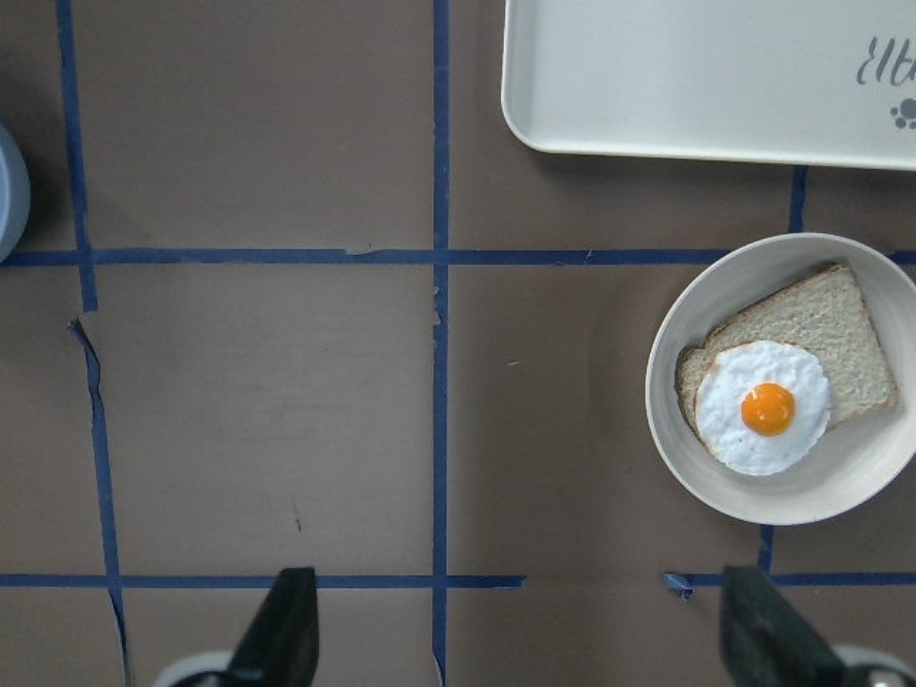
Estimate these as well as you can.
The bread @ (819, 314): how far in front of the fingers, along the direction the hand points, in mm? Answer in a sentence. In the gripper's forward direction, the gap from the tips to the bread @ (819, 314) measures 290 mm.
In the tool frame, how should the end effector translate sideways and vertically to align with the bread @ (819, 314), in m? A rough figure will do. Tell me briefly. It's 0.22 m right and 0.05 m up.
